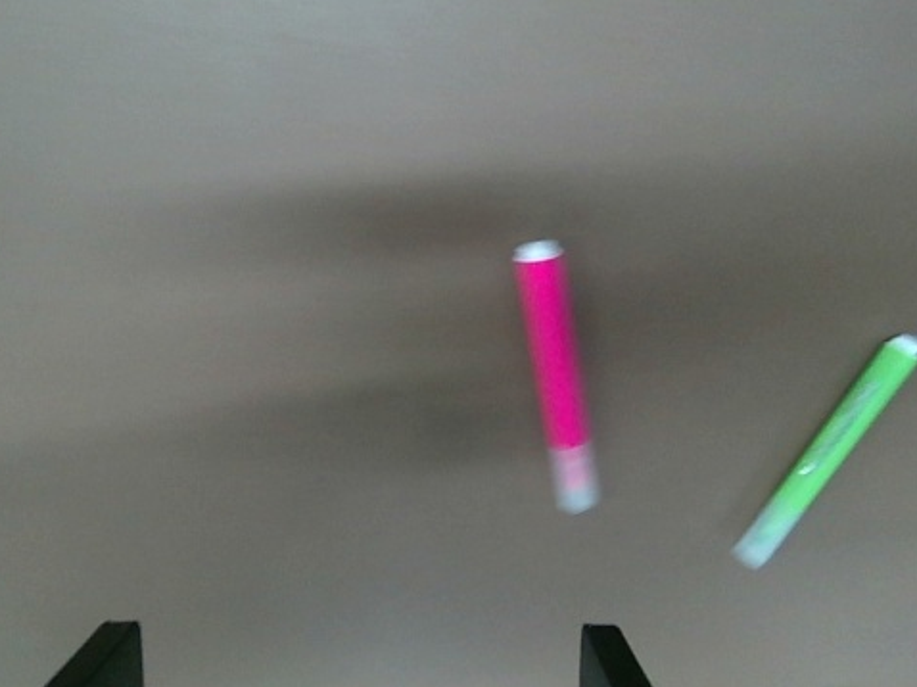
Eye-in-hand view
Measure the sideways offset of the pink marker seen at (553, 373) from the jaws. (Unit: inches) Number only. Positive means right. 3.0
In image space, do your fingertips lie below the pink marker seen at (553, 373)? yes
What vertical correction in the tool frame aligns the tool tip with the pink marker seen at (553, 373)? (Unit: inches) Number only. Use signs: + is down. -1.6
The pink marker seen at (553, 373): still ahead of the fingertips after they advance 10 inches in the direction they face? no
